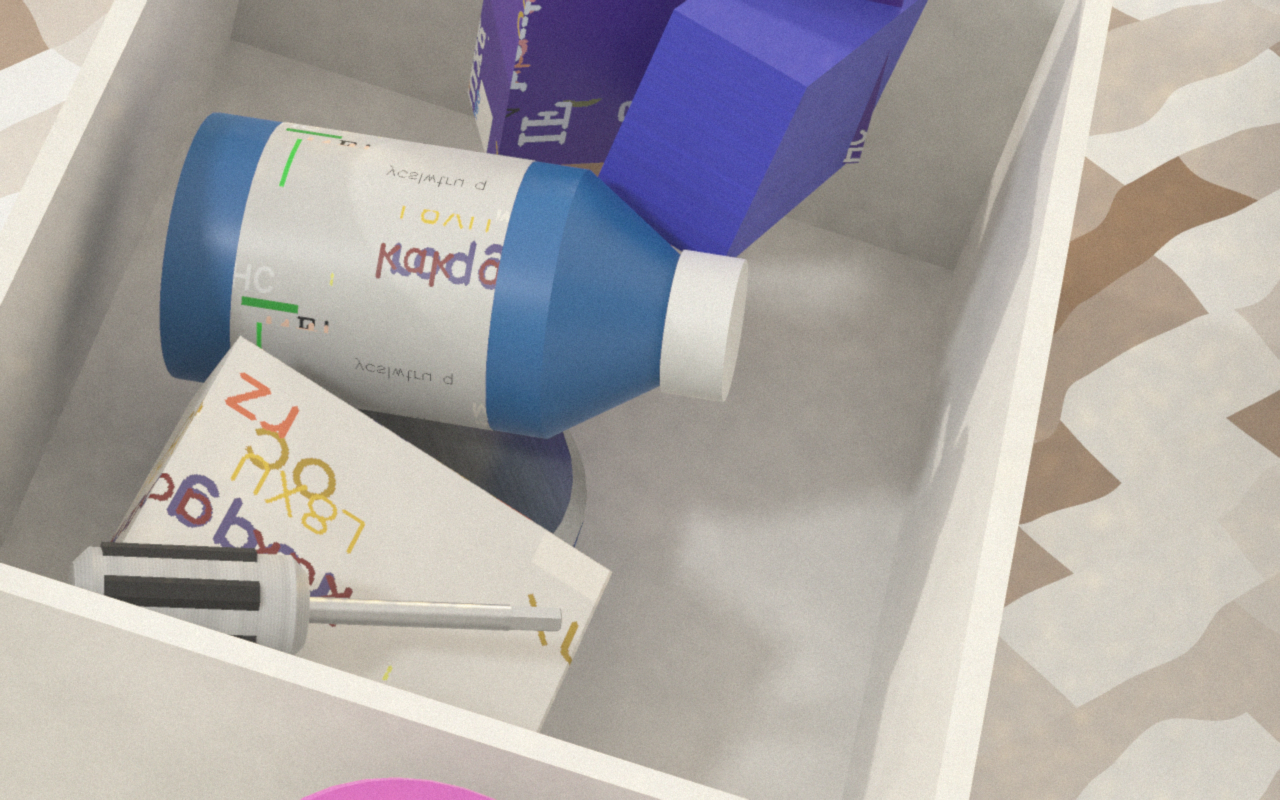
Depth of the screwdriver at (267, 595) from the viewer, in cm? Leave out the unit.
73
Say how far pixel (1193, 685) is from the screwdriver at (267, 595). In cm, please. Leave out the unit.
26
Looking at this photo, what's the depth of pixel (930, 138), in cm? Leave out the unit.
95
